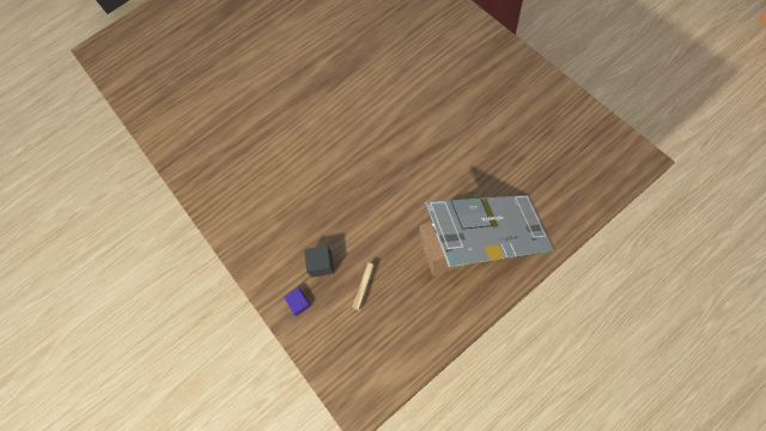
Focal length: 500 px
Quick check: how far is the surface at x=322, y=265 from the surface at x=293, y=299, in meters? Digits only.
0.08
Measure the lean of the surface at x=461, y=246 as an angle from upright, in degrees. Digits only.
57
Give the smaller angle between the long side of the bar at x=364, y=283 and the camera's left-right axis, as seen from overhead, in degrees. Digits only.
72
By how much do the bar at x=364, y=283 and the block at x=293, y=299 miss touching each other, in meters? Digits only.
0.08
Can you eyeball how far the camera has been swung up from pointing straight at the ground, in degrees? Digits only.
22
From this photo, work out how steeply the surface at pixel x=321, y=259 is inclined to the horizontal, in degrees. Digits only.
1
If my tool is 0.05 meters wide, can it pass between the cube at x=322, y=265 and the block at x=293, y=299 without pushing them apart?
No.
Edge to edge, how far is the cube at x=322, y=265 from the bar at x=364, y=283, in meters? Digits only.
0.06
